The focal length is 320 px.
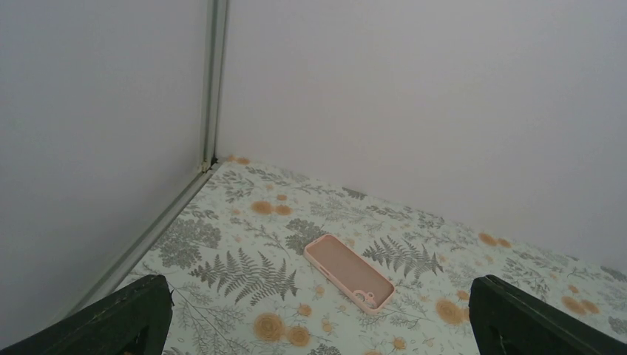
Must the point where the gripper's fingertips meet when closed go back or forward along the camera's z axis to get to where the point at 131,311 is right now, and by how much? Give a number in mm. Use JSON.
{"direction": "back", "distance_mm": 19}

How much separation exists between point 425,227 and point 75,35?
0.65 metres

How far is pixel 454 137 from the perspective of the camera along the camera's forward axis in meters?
0.63

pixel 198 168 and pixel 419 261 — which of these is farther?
pixel 198 168

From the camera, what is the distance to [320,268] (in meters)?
0.51

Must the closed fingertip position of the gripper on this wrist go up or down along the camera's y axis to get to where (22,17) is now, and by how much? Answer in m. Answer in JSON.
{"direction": "up", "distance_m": 0.163}

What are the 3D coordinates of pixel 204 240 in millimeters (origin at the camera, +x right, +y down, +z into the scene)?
(-175, 102, 507)

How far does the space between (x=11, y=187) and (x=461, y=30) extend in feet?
2.05

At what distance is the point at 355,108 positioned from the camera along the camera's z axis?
2.070 ft

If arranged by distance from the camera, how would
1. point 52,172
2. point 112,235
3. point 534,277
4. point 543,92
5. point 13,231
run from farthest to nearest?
point 534,277 → point 543,92 → point 112,235 → point 52,172 → point 13,231

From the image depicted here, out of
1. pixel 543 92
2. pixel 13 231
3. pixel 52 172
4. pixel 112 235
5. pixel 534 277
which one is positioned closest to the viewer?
pixel 13 231

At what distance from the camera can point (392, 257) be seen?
1.903ft

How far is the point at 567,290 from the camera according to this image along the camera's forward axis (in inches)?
24.46

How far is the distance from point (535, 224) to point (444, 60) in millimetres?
426

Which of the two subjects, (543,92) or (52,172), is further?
(543,92)

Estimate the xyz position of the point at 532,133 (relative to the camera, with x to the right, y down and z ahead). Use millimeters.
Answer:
(408, -81, 595)

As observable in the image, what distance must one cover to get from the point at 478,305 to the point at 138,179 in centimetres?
51.2

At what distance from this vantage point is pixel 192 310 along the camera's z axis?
409 mm

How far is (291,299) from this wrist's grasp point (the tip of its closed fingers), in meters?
0.39

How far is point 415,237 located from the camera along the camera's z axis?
2.118 feet

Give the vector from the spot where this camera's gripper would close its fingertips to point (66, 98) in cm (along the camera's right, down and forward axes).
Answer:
(-25.2, -11.3, 22.4)

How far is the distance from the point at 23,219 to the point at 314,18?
493 mm

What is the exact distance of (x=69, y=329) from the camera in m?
0.06

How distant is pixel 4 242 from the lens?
29.8cm

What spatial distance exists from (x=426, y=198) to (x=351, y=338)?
385 mm

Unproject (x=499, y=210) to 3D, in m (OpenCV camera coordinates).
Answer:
(0.404, 0.074, 0.695)
